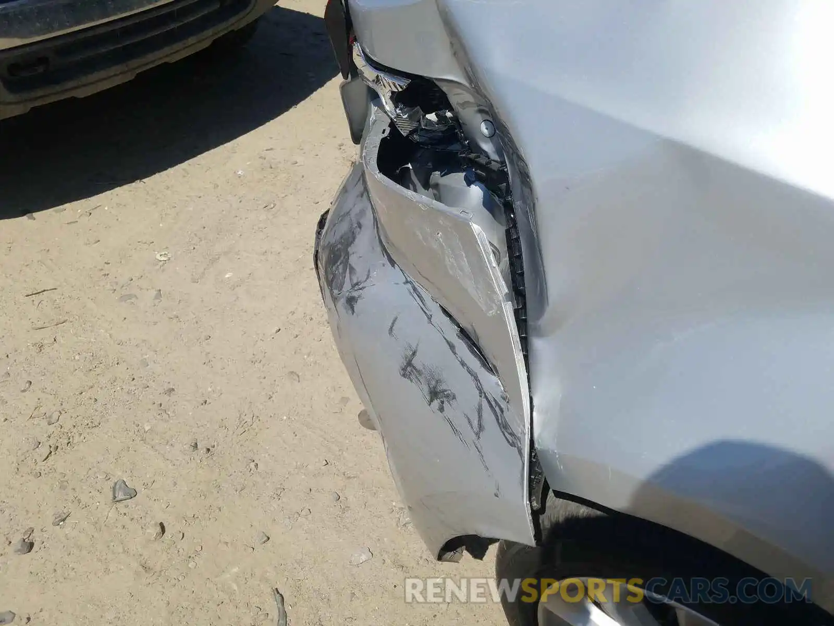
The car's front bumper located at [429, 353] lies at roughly 1526 millimeters from the camera.
